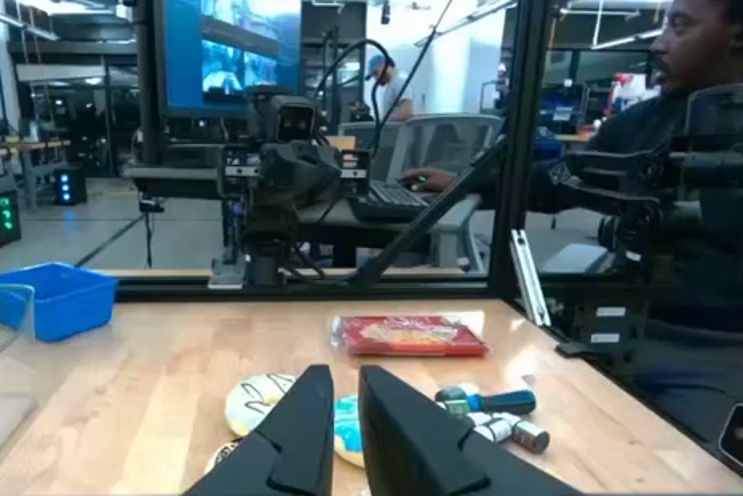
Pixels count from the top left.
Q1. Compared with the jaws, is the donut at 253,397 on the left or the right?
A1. left

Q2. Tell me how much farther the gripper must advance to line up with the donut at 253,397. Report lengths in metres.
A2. 0.302

